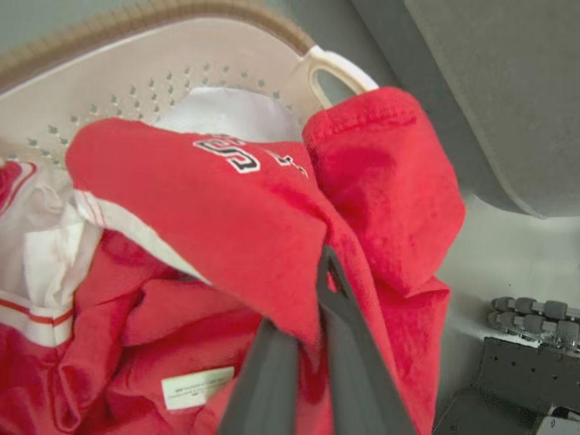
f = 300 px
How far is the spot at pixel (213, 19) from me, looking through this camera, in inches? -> 7 in
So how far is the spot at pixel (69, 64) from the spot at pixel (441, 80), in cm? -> 29 cm
